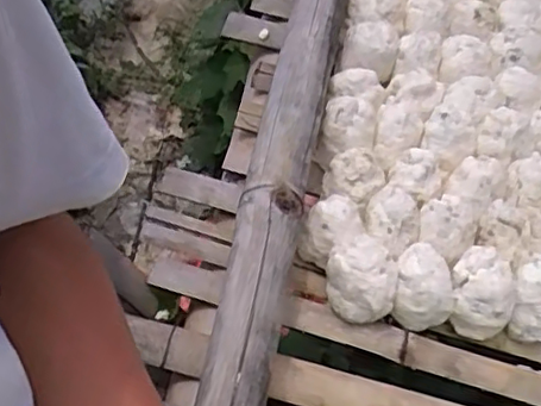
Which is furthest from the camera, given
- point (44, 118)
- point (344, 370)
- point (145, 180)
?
point (145, 180)

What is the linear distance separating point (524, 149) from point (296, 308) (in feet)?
1.020

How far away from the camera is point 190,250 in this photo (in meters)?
0.722

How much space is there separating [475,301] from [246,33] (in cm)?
44.2

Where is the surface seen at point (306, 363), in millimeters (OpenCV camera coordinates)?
(33, 151, 662)

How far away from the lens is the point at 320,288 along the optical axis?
0.721 meters

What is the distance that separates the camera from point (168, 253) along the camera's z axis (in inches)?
28.21

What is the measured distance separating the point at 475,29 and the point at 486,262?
1.110 feet

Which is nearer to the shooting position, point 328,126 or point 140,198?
point 328,126

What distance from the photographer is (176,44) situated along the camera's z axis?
1929 mm

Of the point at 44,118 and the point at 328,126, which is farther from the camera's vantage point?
the point at 328,126

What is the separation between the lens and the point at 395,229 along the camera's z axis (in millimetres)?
701

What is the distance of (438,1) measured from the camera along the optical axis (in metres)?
0.886

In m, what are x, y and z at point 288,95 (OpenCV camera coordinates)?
(0.019, -0.113, 0.740)

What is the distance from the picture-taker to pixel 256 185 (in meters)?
0.659

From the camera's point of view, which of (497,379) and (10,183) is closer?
(10,183)

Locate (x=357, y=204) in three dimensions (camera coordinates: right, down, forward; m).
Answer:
(0.088, 0.001, 0.722)

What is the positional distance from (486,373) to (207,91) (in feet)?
3.409

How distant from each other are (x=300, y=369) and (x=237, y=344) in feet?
0.361

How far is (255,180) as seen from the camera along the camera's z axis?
66.4cm

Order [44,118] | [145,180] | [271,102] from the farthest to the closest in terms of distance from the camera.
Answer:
[145,180], [271,102], [44,118]

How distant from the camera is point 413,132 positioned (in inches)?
30.56

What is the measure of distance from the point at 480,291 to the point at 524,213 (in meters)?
0.113
